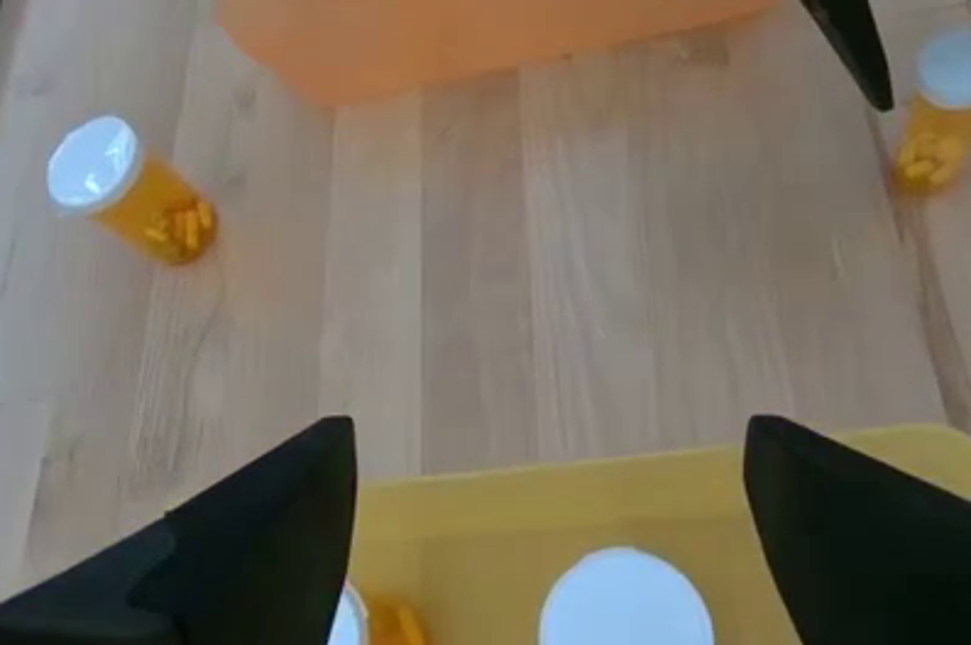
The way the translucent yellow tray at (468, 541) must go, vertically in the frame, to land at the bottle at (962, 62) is up.
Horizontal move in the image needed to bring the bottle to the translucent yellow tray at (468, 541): left.
